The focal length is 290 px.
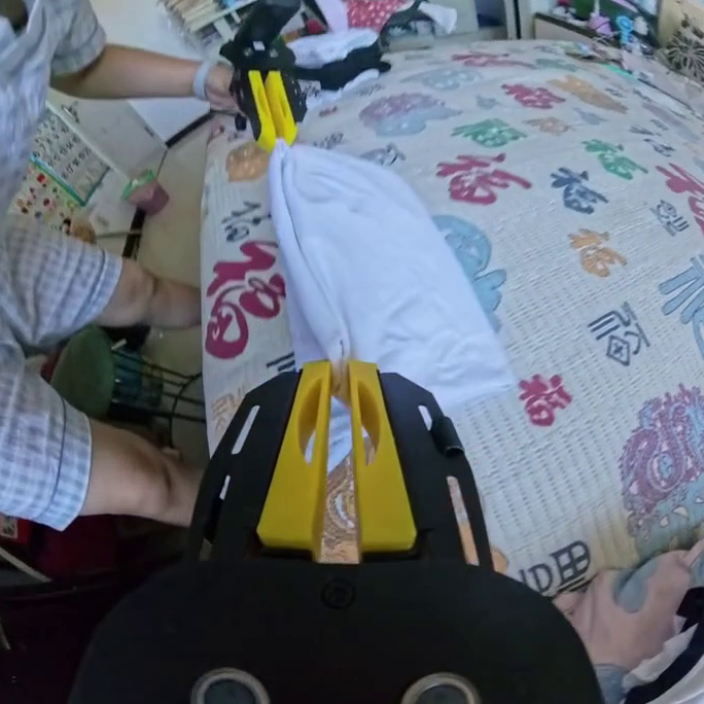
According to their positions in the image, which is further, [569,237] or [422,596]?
[569,237]

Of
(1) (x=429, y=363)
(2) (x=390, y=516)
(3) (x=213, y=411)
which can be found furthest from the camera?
(3) (x=213, y=411)

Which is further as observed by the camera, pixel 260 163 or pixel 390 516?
pixel 260 163

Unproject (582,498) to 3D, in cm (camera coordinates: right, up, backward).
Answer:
(18.4, -11.2, -16.8)

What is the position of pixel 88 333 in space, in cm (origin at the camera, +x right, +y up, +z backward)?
(-52.5, 4.5, -43.1)

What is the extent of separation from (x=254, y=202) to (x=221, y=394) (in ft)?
0.99

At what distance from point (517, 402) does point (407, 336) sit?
4.20 inches

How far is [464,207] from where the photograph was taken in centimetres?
28.7

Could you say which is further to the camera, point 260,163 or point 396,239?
point 260,163

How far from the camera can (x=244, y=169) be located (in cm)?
45.6

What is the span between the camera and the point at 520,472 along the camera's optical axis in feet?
0.62

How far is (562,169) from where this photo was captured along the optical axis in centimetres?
27.2

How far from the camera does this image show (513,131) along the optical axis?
0.32 m

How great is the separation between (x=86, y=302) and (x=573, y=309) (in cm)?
62.5

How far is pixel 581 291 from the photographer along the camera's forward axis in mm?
222

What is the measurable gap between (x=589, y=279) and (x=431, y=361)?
183 millimetres

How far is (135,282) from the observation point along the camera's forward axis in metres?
0.43

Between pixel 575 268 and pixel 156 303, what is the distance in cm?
67.0

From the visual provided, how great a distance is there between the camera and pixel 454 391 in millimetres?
225

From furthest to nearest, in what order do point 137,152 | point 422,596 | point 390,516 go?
point 137,152 → point 390,516 → point 422,596

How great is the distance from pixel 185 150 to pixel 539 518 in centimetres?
289.2

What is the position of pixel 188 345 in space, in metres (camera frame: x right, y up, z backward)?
(-0.587, 0.030, -0.946)

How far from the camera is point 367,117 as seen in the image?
0.42 m
